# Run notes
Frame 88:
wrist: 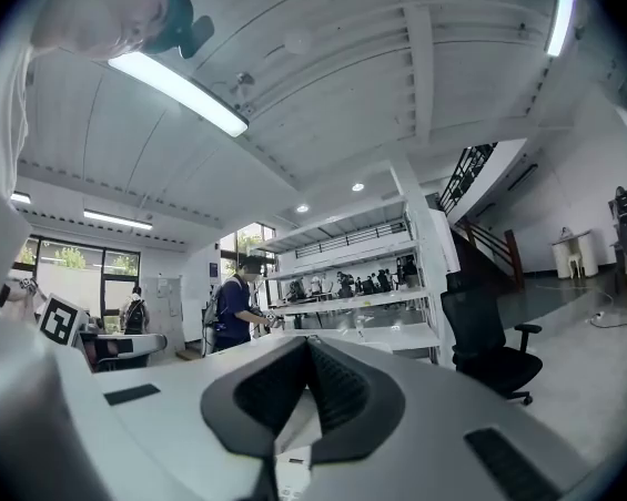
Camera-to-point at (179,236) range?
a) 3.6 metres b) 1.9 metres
a)
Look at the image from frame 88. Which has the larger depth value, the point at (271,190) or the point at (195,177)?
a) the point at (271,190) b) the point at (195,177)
a)
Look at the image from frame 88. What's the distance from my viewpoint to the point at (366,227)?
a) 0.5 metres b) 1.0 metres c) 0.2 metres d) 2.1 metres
d)
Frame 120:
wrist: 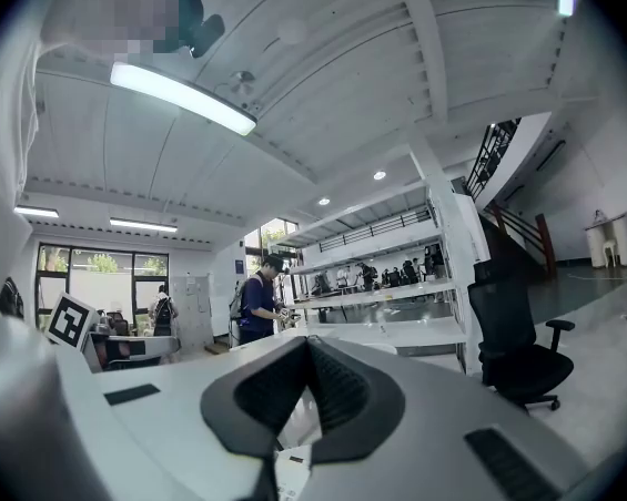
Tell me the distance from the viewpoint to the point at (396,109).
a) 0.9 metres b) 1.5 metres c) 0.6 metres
b)
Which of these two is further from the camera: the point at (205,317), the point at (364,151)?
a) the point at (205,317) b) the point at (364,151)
a)
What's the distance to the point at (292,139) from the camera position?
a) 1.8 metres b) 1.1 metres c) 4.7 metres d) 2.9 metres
a)
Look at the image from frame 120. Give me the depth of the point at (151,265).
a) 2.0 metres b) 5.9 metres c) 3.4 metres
c)
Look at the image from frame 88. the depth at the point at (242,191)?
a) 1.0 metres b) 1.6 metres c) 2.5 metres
c)
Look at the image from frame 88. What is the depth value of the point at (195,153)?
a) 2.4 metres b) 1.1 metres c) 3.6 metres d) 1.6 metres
d)
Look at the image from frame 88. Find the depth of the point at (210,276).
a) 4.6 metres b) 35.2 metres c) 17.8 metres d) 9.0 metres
a)
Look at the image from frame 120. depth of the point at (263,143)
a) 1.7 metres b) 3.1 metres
a)
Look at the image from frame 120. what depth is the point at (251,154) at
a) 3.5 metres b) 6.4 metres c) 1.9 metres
c)
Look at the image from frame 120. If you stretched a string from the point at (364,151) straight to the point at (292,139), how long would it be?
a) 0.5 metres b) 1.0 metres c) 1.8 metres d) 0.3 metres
b)
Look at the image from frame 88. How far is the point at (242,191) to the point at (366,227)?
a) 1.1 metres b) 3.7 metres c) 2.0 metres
c)
